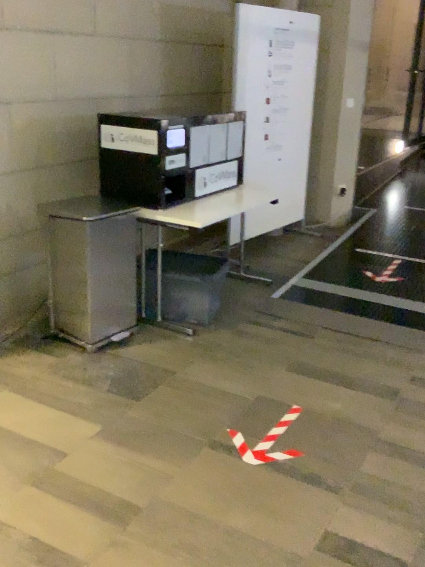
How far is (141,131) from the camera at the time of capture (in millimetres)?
3643

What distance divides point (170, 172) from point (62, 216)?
29.8 inches

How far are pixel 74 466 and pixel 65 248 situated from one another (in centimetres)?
130

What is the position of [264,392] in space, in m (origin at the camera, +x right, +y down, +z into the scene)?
(0.26, 0.54, 3.11)

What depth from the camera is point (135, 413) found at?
9.50ft

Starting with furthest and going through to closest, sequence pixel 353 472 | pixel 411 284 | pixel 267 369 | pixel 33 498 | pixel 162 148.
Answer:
pixel 411 284 → pixel 162 148 → pixel 267 369 → pixel 353 472 → pixel 33 498

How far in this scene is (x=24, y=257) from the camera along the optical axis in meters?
3.89

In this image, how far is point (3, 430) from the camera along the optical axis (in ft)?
8.97

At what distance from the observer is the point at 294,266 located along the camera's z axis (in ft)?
15.4

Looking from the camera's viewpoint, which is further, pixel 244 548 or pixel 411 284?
pixel 411 284

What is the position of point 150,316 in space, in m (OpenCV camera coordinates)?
(-0.38, 0.20, 3.93)

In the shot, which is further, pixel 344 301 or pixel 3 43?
pixel 344 301

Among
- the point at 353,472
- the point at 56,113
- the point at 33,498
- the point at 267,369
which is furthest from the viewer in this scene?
the point at 56,113

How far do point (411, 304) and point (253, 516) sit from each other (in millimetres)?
2342

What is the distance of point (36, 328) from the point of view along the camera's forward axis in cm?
387

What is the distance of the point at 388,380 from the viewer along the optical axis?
3245 mm

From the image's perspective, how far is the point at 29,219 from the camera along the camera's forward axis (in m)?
3.89

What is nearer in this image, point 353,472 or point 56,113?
point 353,472

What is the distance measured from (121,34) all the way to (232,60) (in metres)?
0.91

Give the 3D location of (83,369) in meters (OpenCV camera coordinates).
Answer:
(-0.67, 0.44, 3.29)

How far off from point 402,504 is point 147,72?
3.56m

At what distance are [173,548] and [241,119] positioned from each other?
312 cm

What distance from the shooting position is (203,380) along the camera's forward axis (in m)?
3.21
